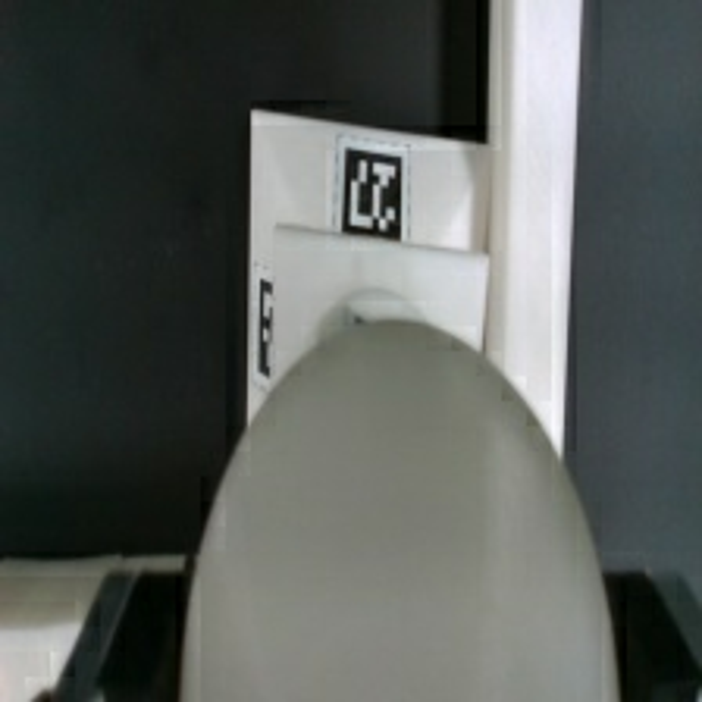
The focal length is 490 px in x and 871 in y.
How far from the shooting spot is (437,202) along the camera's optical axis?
17.2 cm

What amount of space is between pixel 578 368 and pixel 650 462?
38 millimetres

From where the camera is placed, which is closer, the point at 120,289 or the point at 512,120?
the point at 512,120

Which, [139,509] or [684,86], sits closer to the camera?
[684,86]

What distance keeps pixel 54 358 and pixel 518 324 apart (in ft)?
0.58

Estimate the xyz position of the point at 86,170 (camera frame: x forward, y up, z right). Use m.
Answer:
(0.187, 0.037, -0.101)

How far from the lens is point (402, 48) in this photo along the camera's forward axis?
17.9 cm

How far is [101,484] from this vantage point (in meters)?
0.20

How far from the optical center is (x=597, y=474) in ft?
0.66

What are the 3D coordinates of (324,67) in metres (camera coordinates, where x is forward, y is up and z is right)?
(0.181, 0.057, -0.012)

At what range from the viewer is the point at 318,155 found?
17.3 centimetres

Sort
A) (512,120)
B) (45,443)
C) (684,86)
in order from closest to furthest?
1. (512,120)
2. (684,86)
3. (45,443)

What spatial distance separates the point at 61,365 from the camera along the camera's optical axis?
19.7cm

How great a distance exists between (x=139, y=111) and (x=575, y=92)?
150mm

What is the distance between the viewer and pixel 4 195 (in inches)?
7.42

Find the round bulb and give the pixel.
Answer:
(383, 518)

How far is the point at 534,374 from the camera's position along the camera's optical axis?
0.537 feet

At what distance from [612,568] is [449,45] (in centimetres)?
13.7
